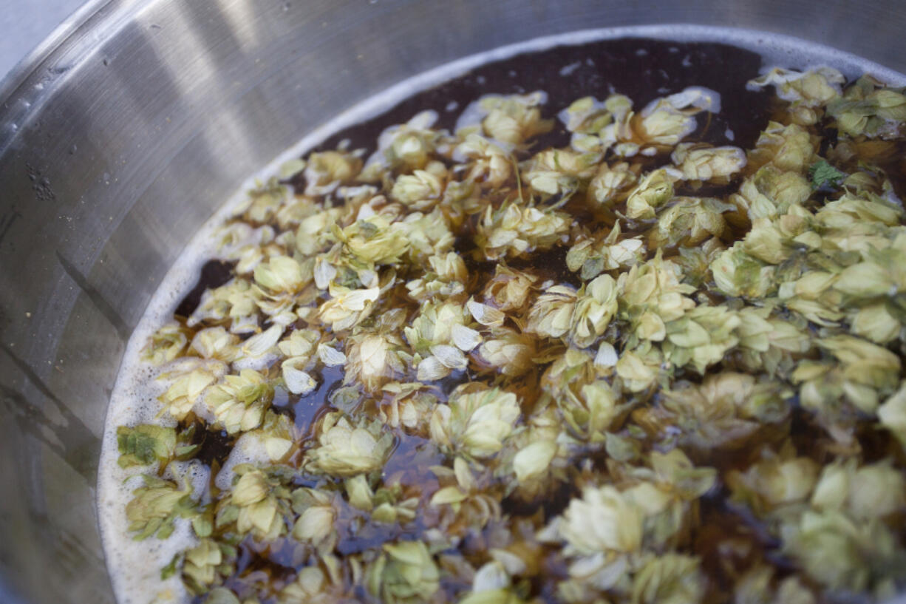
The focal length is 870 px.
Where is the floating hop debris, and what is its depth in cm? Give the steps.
Position in the image: (475, 421)
Edges: (431, 435), (518, 407)
Apparent size = √((518 − 431)² + (435 − 407)²) = 91 px
Real size ≈ 3.2 cm
Depth = focal length × real size / apparent size = 870 × 3.2 / 91 = 30.6 cm
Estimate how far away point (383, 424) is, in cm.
32.4
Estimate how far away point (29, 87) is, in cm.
33.1
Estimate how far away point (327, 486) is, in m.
0.315
